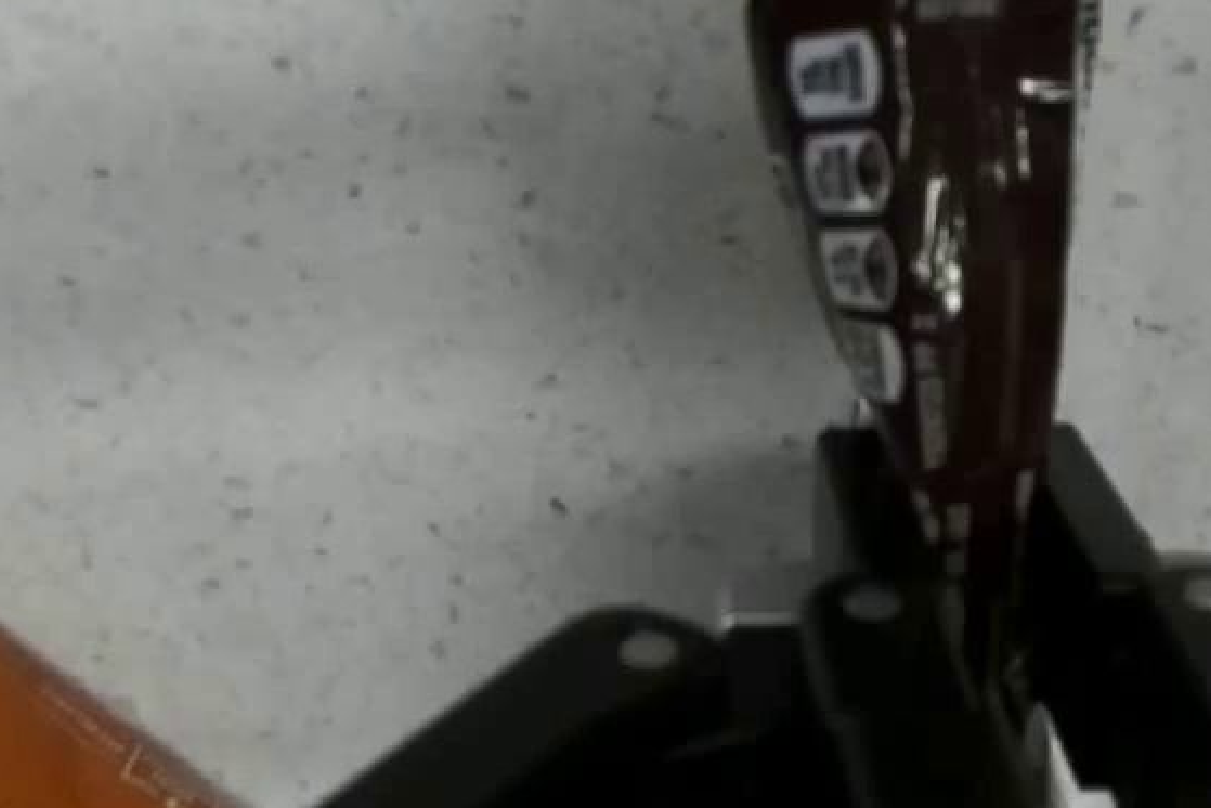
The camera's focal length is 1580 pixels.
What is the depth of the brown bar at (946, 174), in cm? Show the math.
Real size ≈ 2.6 cm
Opposite edges: (775, 153), (1071, 190)
Apparent size = √((1071 - 775)² + (190 - 153)²) = 298 px
Distance = focal length × real size / apparent size = 1580 × 2.6 / 298 = 13.8 cm
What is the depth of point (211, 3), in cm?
18.0
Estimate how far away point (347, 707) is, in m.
0.214
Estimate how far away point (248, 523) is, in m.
0.204
